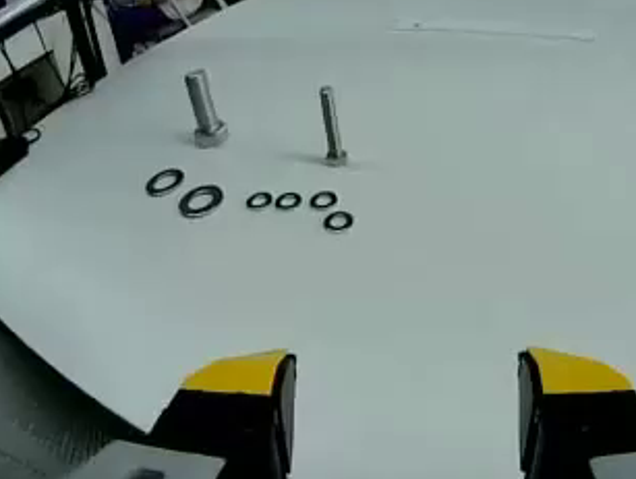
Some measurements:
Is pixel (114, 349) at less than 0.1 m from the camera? no
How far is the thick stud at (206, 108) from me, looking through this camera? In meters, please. Maybe 0.371 m.
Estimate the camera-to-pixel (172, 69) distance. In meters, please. Pixel (172, 69) sits about 0.594 m away.
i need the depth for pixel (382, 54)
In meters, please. 0.489 m from the camera.
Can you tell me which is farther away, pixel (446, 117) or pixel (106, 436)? It's pixel (446, 117).
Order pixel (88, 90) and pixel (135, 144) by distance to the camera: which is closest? Should be pixel (135, 144).
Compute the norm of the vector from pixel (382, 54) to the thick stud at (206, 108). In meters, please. It comes to 0.239 m.
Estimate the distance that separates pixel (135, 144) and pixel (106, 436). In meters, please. 0.313 m
